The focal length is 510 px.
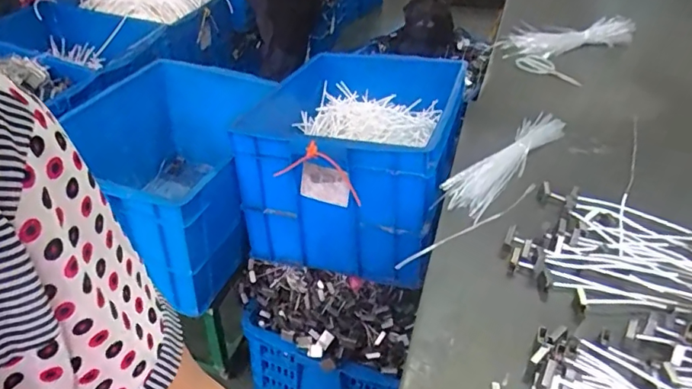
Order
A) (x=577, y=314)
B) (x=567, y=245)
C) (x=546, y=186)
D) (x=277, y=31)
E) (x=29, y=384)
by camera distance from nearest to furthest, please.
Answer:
(x=29, y=384) → (x=577, y=314) → (x=567, y=245) → (x=546, y=186) → (x=277, y=31)

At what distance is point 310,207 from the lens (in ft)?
3.51

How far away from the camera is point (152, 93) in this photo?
155.1cm

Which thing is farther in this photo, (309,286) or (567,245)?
(309,286)

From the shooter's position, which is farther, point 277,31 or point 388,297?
point 277,31

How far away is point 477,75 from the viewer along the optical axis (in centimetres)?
164.6

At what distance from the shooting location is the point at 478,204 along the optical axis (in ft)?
3.03

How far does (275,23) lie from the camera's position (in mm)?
2047

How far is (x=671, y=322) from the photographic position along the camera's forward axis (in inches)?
27.85

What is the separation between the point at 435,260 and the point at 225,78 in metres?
0.89

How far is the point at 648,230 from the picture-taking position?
86.7cm

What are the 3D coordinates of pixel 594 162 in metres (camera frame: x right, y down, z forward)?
(0.527, -0.069, 1.092)

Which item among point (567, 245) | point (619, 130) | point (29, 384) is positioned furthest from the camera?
point (619, 130)

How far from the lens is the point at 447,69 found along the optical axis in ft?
4.35

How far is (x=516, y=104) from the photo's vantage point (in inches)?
61.76

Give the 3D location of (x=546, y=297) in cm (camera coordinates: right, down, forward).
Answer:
(30.3, 15.5, 77.6)

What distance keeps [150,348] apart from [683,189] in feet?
3.44

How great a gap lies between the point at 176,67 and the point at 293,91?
0.37 meters

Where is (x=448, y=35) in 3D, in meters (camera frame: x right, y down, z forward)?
(0.359, -0.557, 1.803)

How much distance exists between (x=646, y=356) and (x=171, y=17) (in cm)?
196.2

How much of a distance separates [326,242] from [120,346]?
0.84 m

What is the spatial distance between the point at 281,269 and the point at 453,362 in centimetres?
59.6

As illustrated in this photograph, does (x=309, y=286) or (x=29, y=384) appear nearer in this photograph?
(x=29, y=384)
